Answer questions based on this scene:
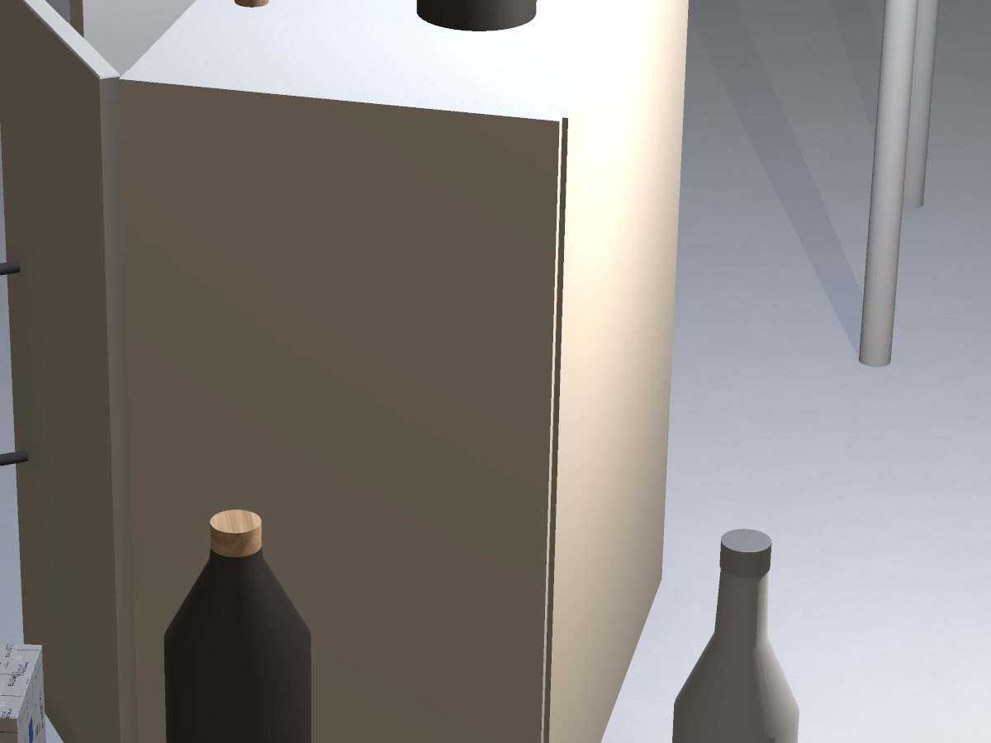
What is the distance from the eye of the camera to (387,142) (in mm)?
1962

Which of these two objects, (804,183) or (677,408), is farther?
(804,183)

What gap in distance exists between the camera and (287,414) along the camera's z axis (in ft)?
6.73

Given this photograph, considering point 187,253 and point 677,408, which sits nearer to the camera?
point 187,253

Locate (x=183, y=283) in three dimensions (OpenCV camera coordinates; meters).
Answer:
(-0.190, -0.054, 2.030)

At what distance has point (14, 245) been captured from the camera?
2.23 metres

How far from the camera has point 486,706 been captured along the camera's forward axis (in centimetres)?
210.6

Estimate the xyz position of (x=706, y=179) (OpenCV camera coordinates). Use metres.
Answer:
(0.210, -0.191, 3.321)

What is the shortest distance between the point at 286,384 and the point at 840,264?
1.18m

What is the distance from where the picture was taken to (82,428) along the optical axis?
2144mm

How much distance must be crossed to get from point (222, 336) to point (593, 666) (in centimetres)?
39.4

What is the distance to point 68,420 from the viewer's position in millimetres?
2171

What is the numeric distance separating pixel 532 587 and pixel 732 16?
1.82m

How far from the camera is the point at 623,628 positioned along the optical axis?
2388 millimetres

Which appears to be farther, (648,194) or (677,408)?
(677,408)

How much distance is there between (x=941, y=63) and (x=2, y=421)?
130.4 centimetres

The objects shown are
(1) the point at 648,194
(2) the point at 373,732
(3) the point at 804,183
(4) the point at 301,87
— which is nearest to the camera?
(4) the point at 301,87

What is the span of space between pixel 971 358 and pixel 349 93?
1.11 metres

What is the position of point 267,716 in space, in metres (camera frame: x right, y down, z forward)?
(-0.134, 0.204, 1.969)

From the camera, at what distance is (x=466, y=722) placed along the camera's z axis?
2.12 meters

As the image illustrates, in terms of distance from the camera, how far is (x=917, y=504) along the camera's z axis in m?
2.68

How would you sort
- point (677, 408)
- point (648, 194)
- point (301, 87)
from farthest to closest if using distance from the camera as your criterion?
point (677, 408) → point (648, 194) → point (301, 87)

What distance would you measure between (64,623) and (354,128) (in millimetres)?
484
